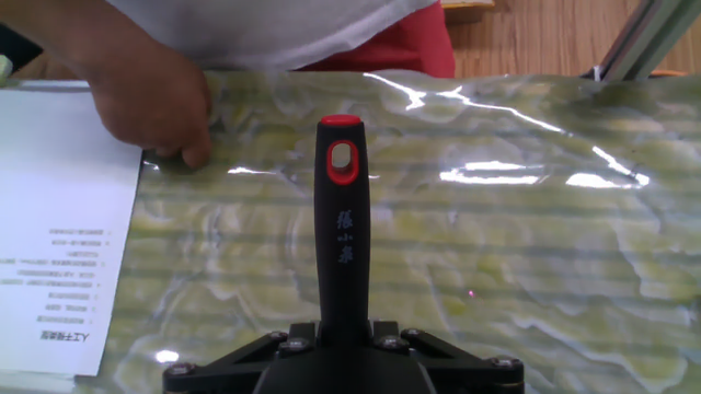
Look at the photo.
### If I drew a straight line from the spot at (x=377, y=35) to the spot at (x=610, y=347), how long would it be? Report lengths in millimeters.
~385 mm.

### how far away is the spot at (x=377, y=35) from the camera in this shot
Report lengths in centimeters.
~55.4 cm.

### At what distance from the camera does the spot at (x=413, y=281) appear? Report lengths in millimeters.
~459 mm.

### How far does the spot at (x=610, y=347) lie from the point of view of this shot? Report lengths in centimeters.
~42.1 cm.

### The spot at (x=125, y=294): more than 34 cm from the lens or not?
Yes.

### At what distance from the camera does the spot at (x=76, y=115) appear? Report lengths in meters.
~0.562 m.

